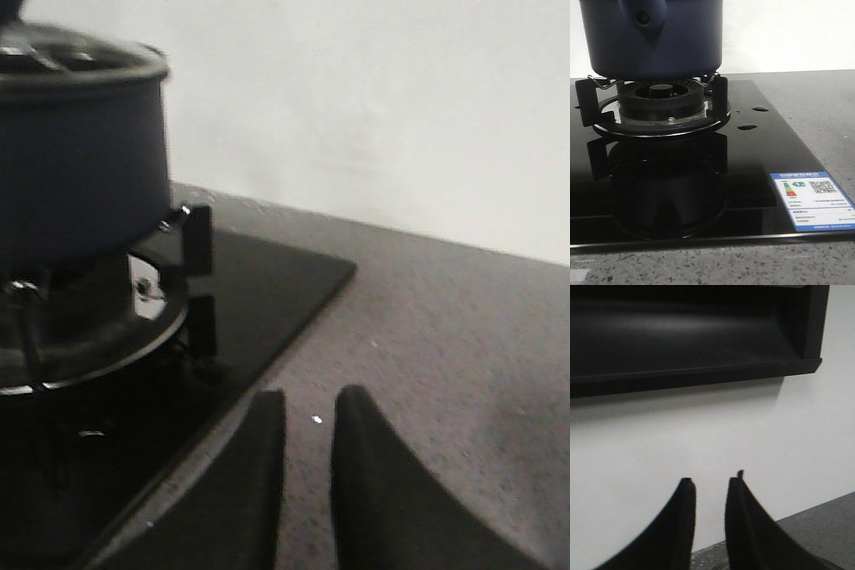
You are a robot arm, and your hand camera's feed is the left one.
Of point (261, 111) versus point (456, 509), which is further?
point (261, 111)

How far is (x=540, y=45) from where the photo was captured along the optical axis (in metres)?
0.42

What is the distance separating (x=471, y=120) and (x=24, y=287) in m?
0.35

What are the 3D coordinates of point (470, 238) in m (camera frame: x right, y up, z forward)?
(0.160, 0.041, 0.499)

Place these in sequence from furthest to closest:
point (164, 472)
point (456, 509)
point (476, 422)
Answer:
point (476, 422) > point (164, 472) > point (456, 509)

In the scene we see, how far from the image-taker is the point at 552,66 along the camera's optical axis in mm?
426

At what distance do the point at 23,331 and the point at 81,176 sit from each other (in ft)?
0.26

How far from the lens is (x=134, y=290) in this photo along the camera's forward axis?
373 mm

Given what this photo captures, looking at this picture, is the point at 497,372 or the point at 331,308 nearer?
the point at 497,372

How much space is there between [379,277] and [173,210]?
0.17 m

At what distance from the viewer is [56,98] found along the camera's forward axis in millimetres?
253

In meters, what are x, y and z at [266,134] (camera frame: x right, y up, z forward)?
(-0.017, 0.140, 0.543)

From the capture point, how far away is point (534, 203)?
0.47 metres

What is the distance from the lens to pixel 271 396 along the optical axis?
4.40 inches

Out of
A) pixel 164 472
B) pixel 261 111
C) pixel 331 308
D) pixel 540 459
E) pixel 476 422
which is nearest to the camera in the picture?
pixel 164 472

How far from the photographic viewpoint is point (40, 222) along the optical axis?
10.73 inches

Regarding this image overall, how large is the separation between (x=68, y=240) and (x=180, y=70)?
322 millimetres

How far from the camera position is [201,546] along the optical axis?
6.5 cm

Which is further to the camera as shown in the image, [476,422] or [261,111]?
[261,111]

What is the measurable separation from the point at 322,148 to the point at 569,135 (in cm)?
20.3

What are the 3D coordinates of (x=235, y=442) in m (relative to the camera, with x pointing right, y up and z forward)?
(-0.008, -0.024, 0.091)

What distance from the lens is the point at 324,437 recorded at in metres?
0.29

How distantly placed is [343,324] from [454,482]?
140 millimetres
